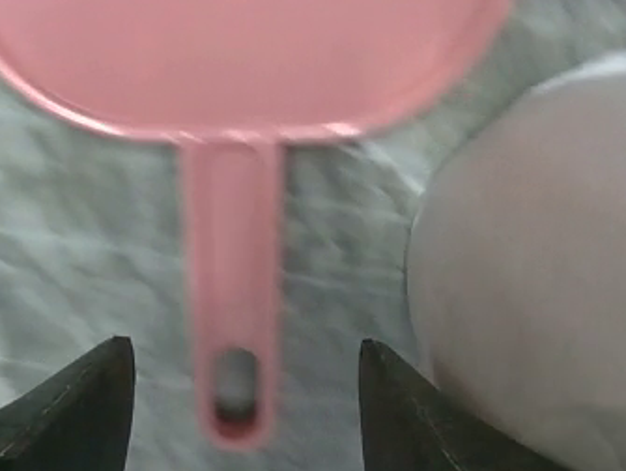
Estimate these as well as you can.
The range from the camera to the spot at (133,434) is 0.191 m.
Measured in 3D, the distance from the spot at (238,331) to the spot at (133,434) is 0.042 m.
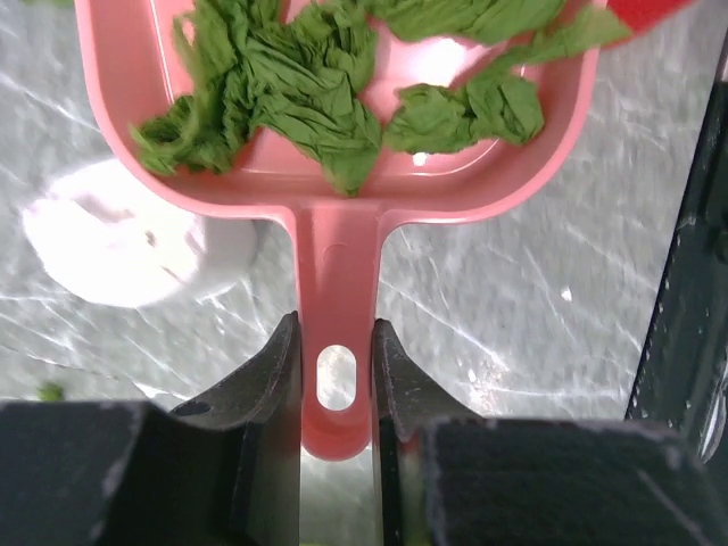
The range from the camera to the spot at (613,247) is 0.376 m.
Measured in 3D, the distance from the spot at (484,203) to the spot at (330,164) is 0.051 m.
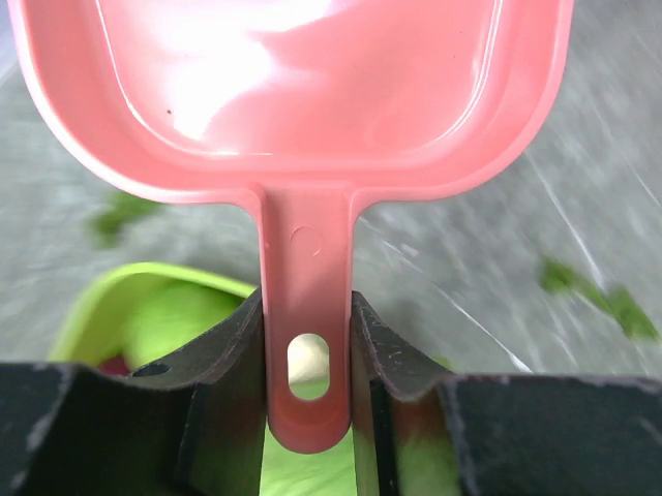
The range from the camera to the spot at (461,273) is 0.370 m.
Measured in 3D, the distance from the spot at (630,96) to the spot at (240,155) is 0.405 m.
